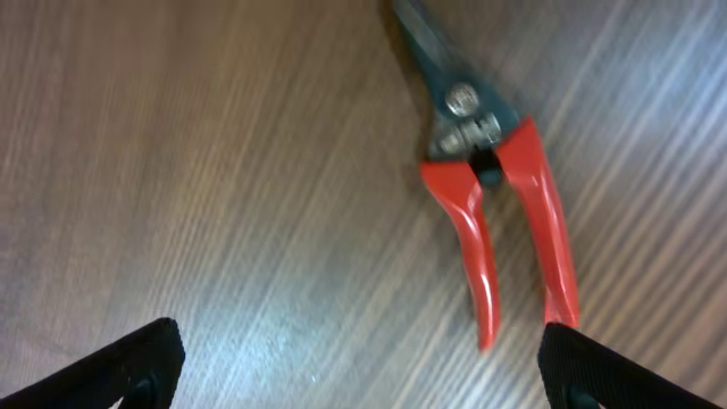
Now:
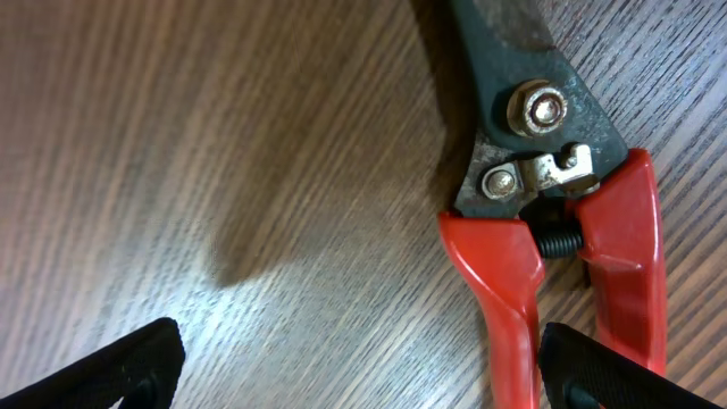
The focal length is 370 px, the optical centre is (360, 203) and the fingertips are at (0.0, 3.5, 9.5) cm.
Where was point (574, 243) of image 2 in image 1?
[498, 173]
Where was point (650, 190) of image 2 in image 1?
[537, 137]
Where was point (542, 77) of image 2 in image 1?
[463, 81]
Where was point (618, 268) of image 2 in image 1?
[525, 186]
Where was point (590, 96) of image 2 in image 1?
[492, 90]
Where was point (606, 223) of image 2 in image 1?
[513, 159]
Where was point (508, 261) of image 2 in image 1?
[458, 184]
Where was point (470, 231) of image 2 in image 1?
[436, 170]
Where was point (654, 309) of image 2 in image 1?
[550, 210]
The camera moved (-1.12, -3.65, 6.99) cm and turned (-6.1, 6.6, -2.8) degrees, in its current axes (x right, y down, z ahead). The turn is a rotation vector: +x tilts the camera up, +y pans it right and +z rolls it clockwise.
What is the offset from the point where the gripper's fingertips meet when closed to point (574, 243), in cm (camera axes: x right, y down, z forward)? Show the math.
Match in image 1: (498, 173)
Lens distortion: small
With the camera's turn undone = (498, 173) rotated by (6.1, -6.6, 2.8) degrees = (455, 140)
Disparity in x = 455 − 574 = -119 px
Pixels from centre = 455 − 360 = 95 px
Depth = (focal length × move right − pixels from centre × move ahead) / disparity = (370 × (-1.12) − 95 × 6.99) / (-119) = (-414.4 − 664.05) / (-119) = -1078.45 / (-119) = 9.1 cm
Right of the camera = (x − centre x) × depth / focal length = (574 − 360) × 9.1 / 370 = 5.3 cm
Down from the camera = (y − centre y) × depth / focal length = (243 − 203) × 9.1 / 370 = 1.0 cm
Offset = (right, down, depth) − fingertips = (5.3, 1.0, 9.1) − (0.0, 3.5, 9.5) = (5.3, -2.5, -0.4) cm
Between the fingers? no
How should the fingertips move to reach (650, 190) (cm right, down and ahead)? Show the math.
Match in image 1: (537, 137)
Lens distortion: small
With the camera's turn undone = (537, 137) rotated by (6.1, -6.6, 2.8) degrees = (494, 107)
Disparity in x = 494 − 650 = -156 px
Pixels from centre = 494 − 360 = 134 px
Depth = (focal length × move right − pixels from centre × move ahead) / disparity = (370 × (-1.12) − 134 × 6.99) / (-156) = (-414.4 − 936.66) / (-156) = -1351.06 / (-156) = 8.7 cm
Right of the camera = (x − centre x) × depth / focal length = (650 − 360) × 8.7 / 370 = 6.8 cm
Down from the camera = (y − centre y) × depth / focal length = (190 − 203) × 8.7 / 370 = -0.3 cm
Offset = (right, down, depth) − fingertips = (6.8, -0.3, 8.7) − (0.0, 3.5, 9.5) = (6.8, -3.8, -0.8) cm
Between the fingers? no
